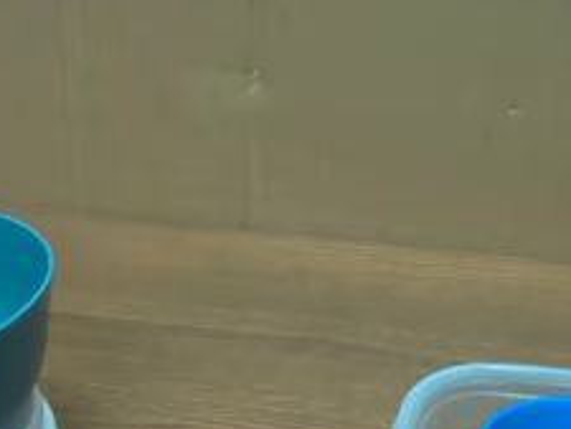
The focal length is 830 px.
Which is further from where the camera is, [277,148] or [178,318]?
[277,148]

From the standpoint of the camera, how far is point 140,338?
19.68 inches

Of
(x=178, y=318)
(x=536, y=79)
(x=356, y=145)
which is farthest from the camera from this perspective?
(x=356, y=145)

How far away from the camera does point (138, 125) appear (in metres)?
0.65

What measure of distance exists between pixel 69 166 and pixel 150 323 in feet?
0.70

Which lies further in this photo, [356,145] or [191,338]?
[356,145]

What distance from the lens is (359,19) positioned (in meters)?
0.58

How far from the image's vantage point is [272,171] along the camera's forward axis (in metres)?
0.64

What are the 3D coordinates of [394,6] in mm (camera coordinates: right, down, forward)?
(77, -143, 575)

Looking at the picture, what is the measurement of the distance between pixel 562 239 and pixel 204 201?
0.28 metres

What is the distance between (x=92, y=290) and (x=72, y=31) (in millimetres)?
204

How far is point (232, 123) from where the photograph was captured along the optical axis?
0.63 meters

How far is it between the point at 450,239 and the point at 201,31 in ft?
0.79

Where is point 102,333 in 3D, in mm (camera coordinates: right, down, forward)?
(-109, 73, 506)

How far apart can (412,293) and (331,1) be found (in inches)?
8.31

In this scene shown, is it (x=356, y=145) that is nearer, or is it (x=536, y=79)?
(x=536, y=79)

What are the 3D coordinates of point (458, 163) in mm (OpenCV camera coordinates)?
(128, -37, 600)

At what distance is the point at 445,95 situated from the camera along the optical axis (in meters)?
0.59

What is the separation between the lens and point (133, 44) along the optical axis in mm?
632

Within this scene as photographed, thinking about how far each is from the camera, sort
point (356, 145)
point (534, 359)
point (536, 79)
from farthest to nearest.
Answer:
point (356, 145) → point (536, 79) → point (534, 359)

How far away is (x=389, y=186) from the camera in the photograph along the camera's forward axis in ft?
2.03

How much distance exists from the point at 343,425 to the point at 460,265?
0.22 meters

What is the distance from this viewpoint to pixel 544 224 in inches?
23.59
